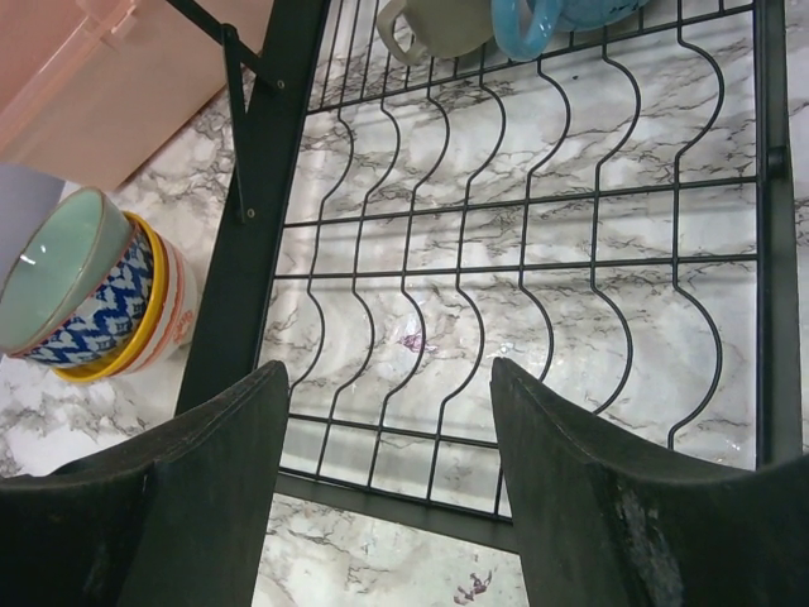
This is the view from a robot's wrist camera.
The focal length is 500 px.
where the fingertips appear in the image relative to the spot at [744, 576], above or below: above
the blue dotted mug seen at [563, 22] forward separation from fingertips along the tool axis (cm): 19
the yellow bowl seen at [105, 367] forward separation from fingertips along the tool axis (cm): 10
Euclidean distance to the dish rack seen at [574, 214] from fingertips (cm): 17
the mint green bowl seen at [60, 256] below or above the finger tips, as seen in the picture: above
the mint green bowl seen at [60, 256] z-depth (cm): 35
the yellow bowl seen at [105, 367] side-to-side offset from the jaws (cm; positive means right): -19
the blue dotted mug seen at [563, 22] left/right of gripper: right
